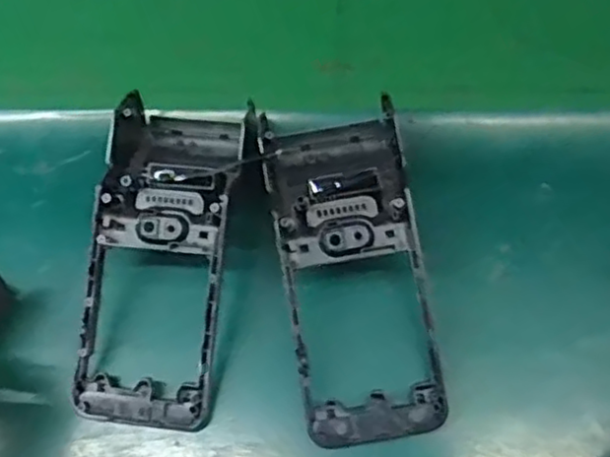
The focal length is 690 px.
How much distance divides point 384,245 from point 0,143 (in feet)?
0.870

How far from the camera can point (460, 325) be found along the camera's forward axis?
0.373 m

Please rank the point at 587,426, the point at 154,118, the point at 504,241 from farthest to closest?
the point at 154,118, the point at 504,241, the point at 587,426

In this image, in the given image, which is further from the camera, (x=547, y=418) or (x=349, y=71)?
(x=349, y=71)

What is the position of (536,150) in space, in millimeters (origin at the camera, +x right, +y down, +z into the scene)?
(135, -46, 395)

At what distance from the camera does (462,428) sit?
0.354m

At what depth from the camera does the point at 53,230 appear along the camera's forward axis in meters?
0.422

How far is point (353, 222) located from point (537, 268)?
0.363 feet

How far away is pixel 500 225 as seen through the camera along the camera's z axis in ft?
1.268

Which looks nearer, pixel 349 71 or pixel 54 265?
pixel 54 265

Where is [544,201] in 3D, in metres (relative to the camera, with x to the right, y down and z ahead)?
(0.138, -0.016, 0.392)

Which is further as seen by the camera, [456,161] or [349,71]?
[349,71]

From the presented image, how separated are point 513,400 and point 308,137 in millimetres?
193

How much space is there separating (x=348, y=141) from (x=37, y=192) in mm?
194

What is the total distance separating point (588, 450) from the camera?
340 millimetres

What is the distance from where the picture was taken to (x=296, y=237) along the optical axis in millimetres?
361

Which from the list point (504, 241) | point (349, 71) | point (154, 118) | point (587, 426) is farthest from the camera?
point (349, 71)

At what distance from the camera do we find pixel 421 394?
1.149ft

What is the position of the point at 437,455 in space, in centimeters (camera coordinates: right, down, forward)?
(6.8, 11.8, 35.1)

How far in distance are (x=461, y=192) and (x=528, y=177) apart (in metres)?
0.041

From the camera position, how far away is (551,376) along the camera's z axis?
35.9cm

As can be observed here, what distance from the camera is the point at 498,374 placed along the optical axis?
0.363 m

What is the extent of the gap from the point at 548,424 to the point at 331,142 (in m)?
0.200
